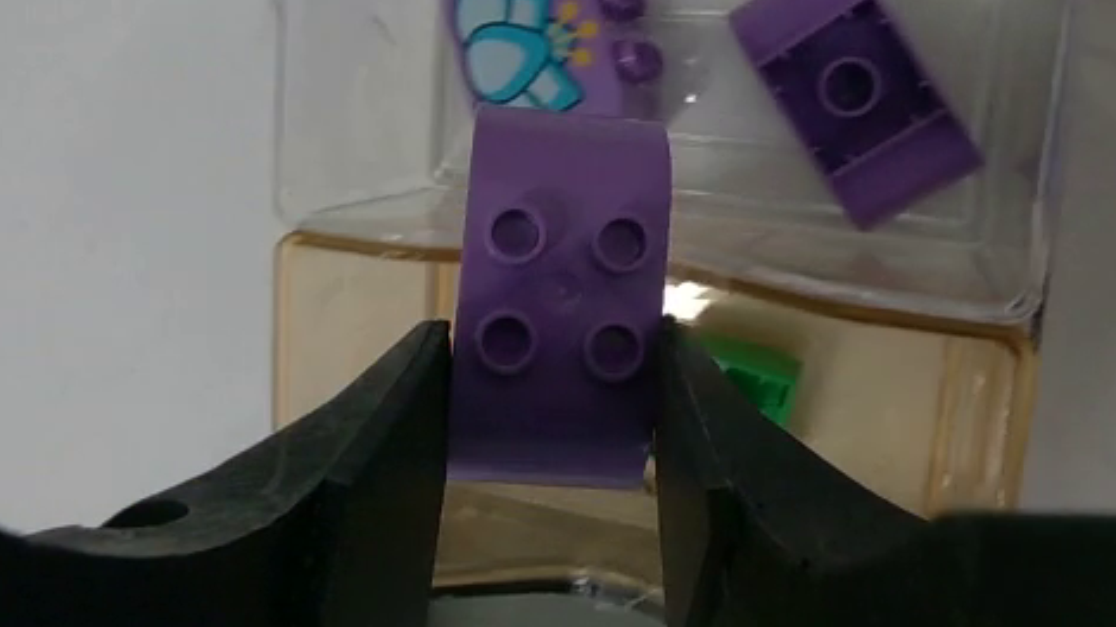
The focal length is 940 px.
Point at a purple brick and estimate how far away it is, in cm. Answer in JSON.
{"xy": [563, 286], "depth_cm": 13.9}
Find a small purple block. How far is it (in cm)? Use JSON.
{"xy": [853, 86], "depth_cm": 20.8}
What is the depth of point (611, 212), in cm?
13.9
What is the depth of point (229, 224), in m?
0.296
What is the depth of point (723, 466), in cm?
8.8
